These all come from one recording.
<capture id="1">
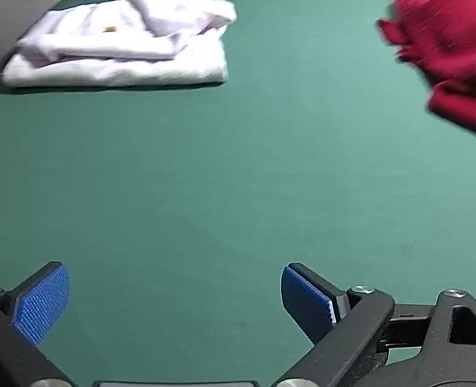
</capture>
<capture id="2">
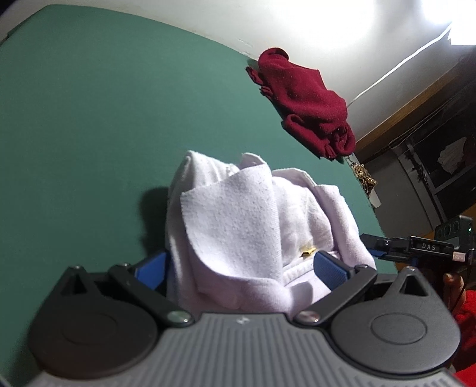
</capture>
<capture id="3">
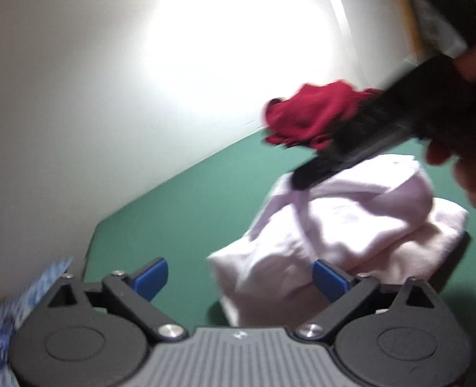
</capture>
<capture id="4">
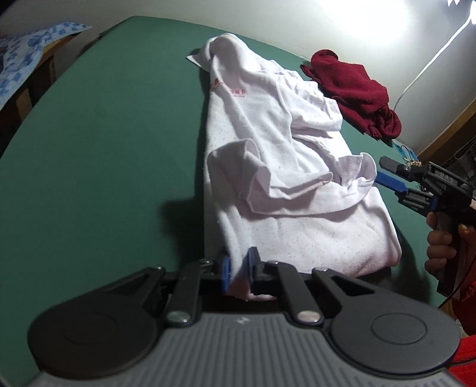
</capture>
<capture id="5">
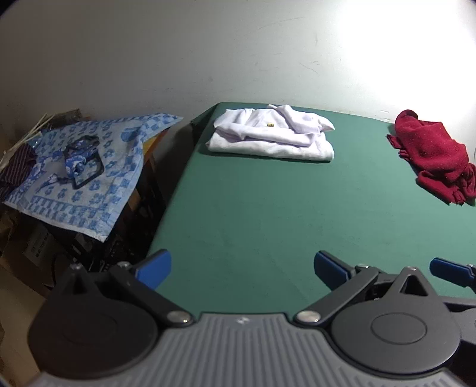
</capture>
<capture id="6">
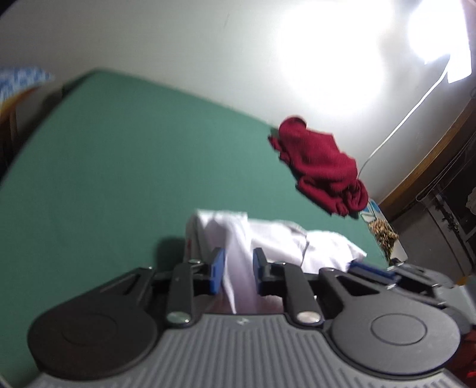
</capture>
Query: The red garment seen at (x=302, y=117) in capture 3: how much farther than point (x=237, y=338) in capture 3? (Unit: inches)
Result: 17.8
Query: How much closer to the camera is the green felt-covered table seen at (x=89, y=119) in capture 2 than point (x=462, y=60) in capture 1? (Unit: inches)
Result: 10.2
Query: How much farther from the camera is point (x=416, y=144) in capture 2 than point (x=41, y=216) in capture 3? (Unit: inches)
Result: 53.9
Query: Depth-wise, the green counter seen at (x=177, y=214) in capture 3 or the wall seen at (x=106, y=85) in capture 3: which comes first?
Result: green counter
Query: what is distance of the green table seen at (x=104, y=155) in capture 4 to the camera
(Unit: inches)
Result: 7.3
